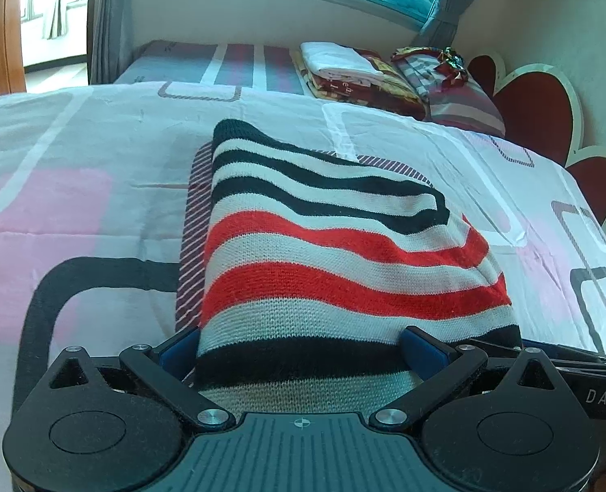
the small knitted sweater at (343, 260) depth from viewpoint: 14.9 centimeters
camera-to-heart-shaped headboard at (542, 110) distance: 111.1 centimeters
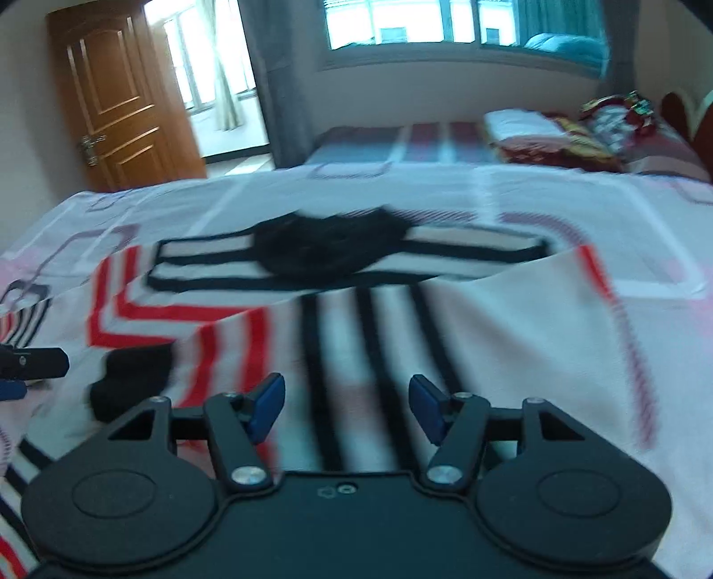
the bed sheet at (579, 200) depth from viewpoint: 31.8 centimeters
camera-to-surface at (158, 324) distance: 25.4 centimeters
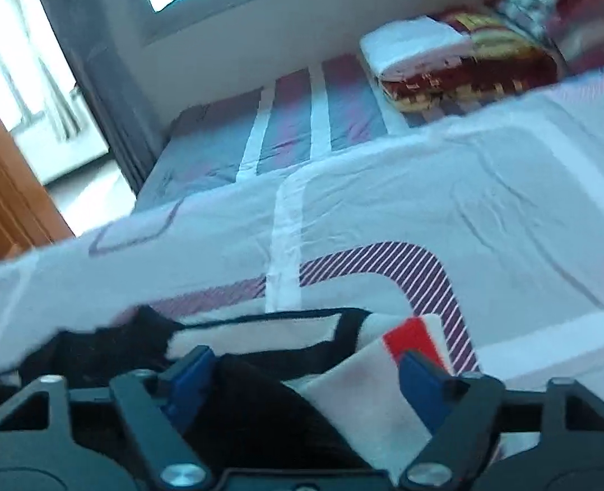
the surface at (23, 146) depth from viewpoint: 331.1 centimeters
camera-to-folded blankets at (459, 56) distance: 100.3 centimeters
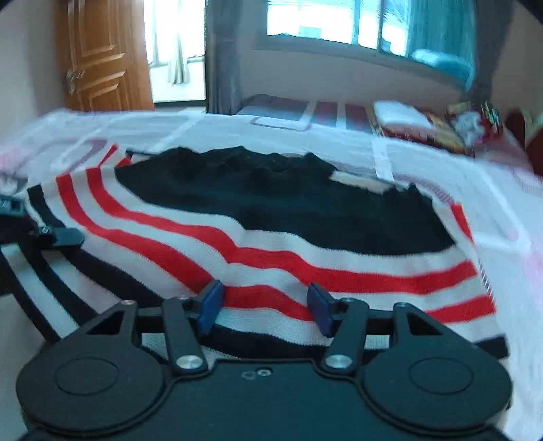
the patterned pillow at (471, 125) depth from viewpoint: 101.5 centimeters
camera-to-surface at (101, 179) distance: 23.7 centimeters
